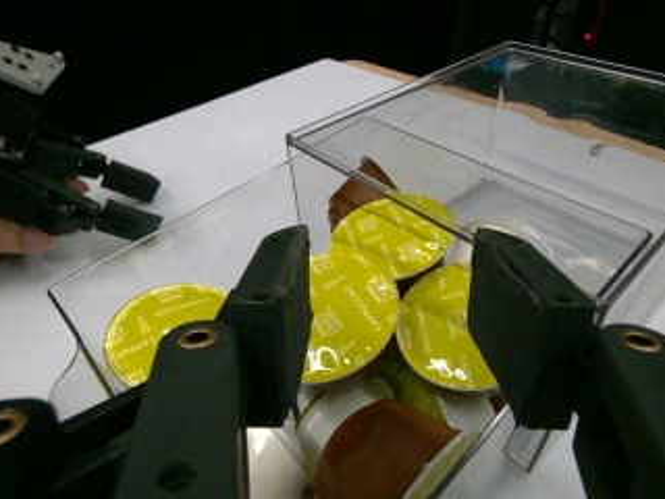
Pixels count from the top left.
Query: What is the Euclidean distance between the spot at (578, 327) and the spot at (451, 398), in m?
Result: Looks like 0.097 m.
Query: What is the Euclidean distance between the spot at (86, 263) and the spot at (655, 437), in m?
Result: Looks like 0.350 m.
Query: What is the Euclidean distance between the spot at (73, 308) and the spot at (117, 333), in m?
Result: Looks like 0.020 m.
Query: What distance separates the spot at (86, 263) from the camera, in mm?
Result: About 328 mm.
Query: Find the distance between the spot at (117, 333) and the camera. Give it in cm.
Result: The depth is 16.3 cm.
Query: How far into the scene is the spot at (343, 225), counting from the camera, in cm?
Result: Maybe 20.5 cm.
